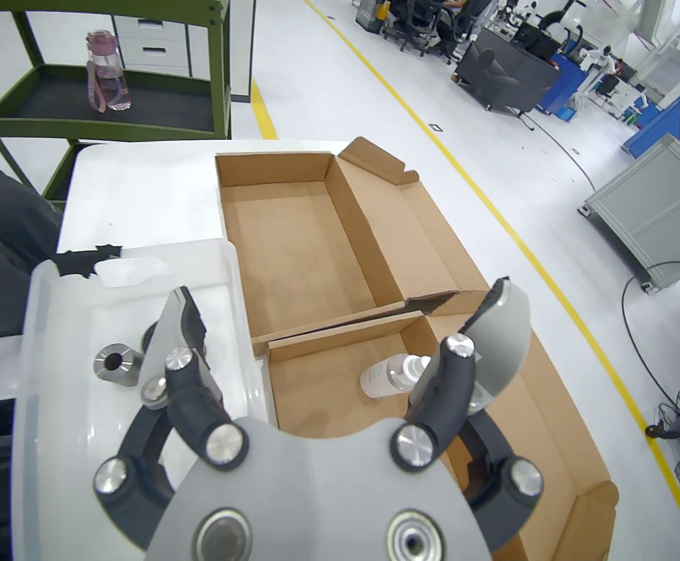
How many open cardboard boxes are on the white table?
There are two open cardboard boxes.
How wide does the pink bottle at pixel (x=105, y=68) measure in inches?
4.2
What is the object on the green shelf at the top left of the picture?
A pink drink bottle
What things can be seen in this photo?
A robot gripper, cardboard boxes, a white plastic bin, a metal cylinder, bottles, a green shelf cart, a grey cabinet and office chairs are in view.
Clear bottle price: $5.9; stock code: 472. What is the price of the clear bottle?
$5.9
